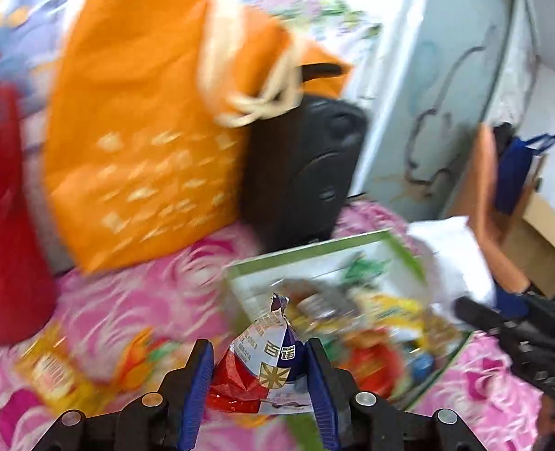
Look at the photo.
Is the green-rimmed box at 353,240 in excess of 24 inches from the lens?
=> Nope
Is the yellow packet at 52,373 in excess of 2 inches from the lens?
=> Yep
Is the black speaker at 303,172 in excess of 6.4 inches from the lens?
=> Yep
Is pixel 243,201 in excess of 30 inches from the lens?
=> Nope
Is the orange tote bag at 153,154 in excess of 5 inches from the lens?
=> Yep
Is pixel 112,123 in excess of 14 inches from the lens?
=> Nope
